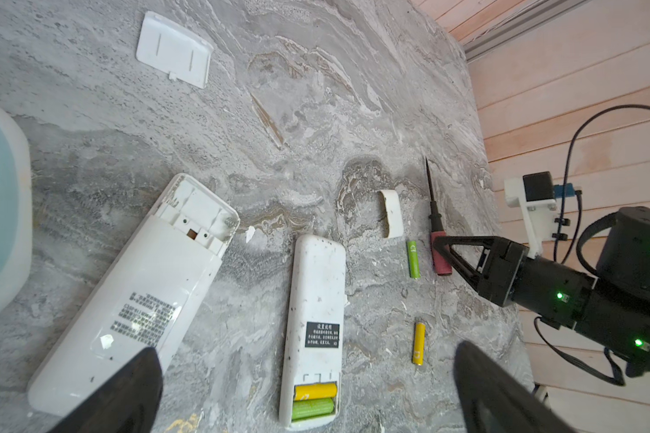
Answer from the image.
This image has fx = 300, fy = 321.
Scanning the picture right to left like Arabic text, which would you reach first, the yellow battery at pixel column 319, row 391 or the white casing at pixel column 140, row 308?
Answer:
the yellow battery
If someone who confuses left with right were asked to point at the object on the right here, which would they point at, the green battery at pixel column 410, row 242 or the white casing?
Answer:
the white casing
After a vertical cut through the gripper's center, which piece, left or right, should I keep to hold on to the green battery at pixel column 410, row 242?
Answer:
right
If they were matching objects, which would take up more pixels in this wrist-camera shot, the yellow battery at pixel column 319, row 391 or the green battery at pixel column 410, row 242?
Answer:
the yellow battery
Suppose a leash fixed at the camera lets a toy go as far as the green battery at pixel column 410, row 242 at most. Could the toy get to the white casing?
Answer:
yes
